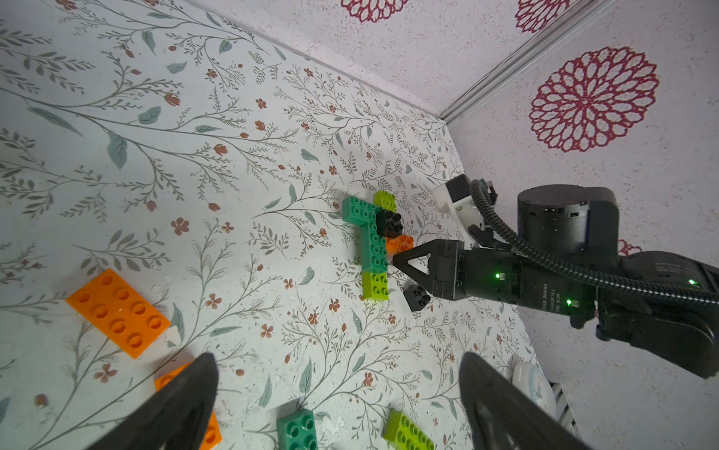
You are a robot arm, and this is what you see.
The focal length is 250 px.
is the orange brick at <119, 311> further away than 0.5m from cam
(a) Yes
(b) No
Answer: b
Tell me how far into the scene point <108, 327> sits, measured from the camera.
(a) 0.19m
(b) 0.14m
Answer: a
If you stretched a string from the orange brick at <119, 311> straight to point <293, 269>, how long would it be?
(a) 0.16m
(b) 0.63m
(c) 0.08m
(d) 0.32m
Answer: a
